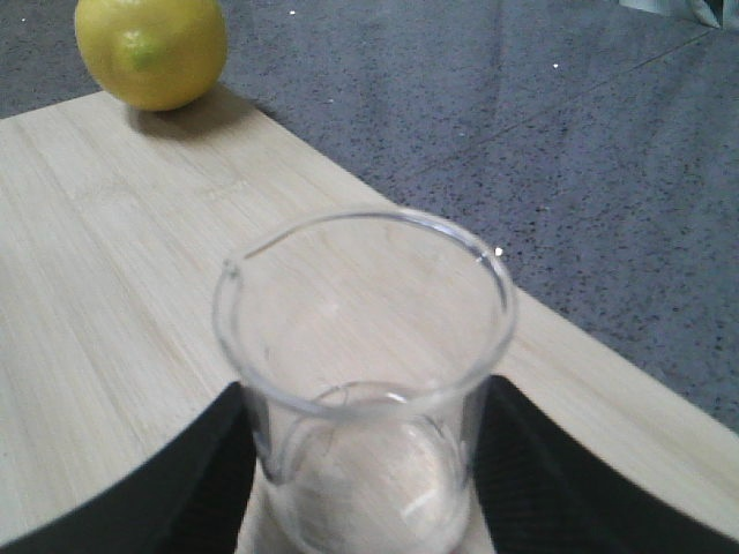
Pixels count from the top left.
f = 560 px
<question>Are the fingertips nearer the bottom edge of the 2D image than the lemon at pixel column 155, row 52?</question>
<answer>yes</answer>
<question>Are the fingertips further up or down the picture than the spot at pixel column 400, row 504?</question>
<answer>up</answer>
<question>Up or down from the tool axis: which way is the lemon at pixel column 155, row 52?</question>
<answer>up</answer>
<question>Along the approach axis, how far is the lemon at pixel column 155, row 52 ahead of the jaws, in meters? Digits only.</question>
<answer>0.156</answer>
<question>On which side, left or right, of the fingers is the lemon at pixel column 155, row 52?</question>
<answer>left</answer>
